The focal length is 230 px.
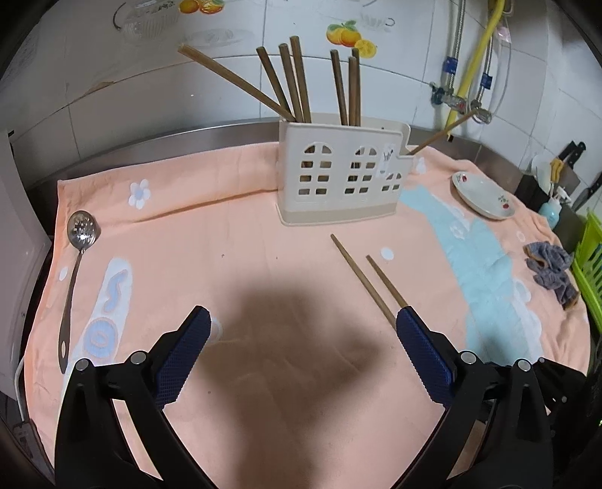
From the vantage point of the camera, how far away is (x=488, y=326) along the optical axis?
0.212 m

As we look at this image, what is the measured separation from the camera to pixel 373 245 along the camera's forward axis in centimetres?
30.4

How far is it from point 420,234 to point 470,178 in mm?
330

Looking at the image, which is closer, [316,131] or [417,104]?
[316,131]

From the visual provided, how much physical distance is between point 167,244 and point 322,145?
0.232 m

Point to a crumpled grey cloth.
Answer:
(551, 271)

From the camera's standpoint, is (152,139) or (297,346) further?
(152,139)

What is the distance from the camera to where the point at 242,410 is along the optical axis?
14.8cm

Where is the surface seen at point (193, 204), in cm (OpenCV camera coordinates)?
(-16.5, -5.9, 32.0)

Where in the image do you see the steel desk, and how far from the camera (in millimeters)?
(158, 145), 271 millimeters

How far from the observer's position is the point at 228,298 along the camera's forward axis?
0.740 ft

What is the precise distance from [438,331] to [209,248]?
289mm

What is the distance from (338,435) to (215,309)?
0.166 meters

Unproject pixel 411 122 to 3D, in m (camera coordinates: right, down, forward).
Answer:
(0.237, -0.264, 0.418)

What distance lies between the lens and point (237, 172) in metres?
0.326

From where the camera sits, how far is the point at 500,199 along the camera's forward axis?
42.2cm

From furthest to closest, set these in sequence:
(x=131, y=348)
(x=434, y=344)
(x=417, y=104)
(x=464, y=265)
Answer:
1. (x=417, y=104)
2. (x=464, y=265)
3. (x=131, y=348)
4. (x=434, y=344)

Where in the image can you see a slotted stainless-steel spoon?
(73,271)

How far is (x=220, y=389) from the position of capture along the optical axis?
6.23 inches

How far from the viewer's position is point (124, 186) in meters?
0.273
